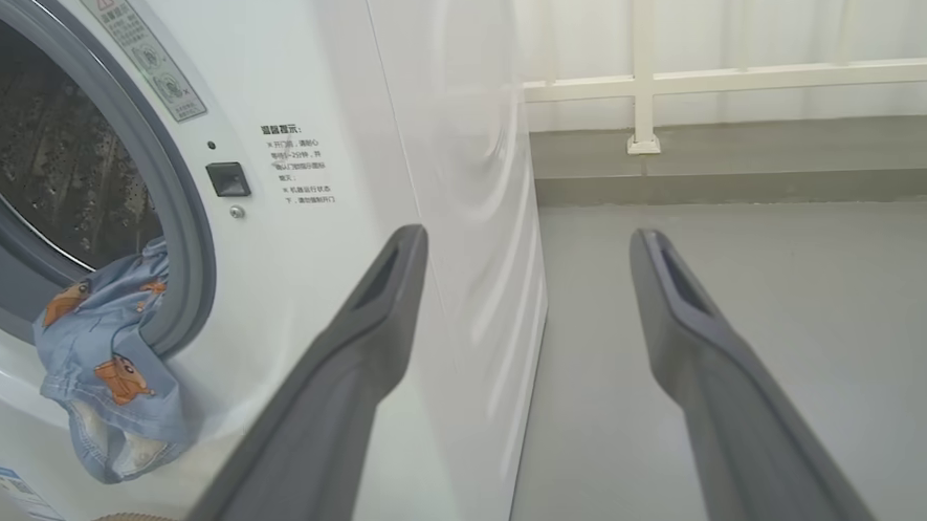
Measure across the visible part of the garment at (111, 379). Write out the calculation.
Physical size ≈ 18.2 cm
Edges: (97, 271), (125, 480)
Apparent size = √((125 − 97)² + (480 − 271)²) = 211 px
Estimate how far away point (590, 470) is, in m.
0.599
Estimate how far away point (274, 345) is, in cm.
35.8
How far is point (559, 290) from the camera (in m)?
0.910
